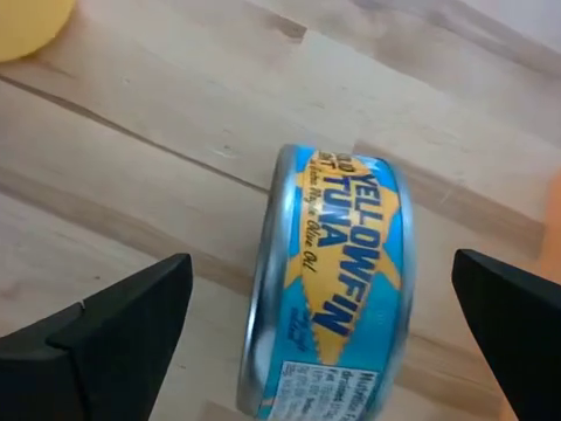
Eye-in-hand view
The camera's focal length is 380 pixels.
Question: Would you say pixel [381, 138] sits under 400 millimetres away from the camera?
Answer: Yep

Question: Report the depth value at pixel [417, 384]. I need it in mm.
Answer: Around 165 millimetres.

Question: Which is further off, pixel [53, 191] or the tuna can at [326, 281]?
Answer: It would be pixel [53, 191].

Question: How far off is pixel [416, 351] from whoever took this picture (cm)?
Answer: Somewhere near 16.8 centimetres.

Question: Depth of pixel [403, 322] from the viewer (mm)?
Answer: Close to 85 millimetres.

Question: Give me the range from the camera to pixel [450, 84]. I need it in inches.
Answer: Its depth is about 7.6 inches.

